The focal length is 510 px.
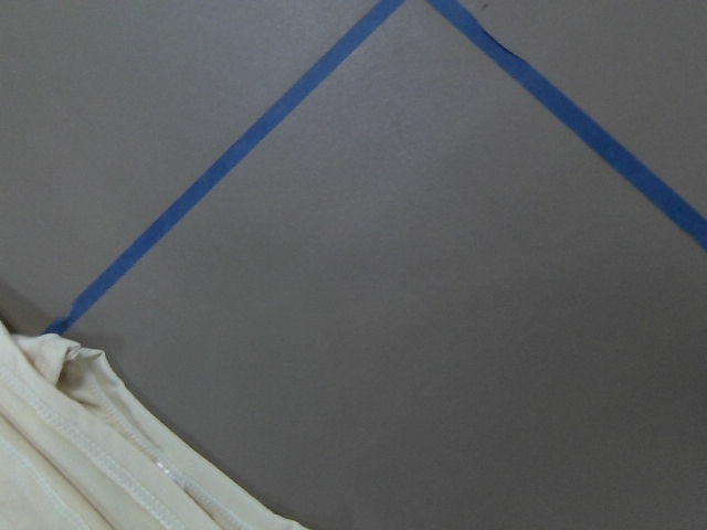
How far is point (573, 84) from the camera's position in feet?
0.772

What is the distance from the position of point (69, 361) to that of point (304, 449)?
0.140 meters

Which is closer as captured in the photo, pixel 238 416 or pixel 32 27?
pixel 238 416

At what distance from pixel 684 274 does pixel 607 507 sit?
0.335ft

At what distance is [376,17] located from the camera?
26.4cm

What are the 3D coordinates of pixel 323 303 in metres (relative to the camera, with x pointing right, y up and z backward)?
(-0.016, -0.020, -0.251)

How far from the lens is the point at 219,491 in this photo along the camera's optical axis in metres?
0.250

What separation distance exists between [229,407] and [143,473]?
0.058m

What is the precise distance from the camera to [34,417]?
0.277 meters

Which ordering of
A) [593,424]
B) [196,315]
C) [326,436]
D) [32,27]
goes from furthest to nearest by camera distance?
[32,27], [196,315], [326,436], [593,424]

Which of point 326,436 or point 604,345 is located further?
point 326,436

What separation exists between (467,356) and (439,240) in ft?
0.181

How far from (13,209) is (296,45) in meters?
0.192

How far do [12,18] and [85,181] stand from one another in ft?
0.434

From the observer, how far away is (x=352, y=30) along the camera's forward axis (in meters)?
0.266

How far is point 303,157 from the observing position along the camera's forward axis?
264 mm

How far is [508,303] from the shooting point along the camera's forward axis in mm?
229

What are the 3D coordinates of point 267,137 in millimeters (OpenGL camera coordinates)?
(-46, 67, -270)

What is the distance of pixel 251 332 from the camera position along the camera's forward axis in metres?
0.257

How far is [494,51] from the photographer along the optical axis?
24.7 centimetres

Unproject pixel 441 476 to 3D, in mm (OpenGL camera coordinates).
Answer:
(38, -95, -227)

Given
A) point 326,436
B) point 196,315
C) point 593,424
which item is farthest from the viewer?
point 196,315

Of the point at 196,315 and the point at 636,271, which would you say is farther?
the point at 196,315
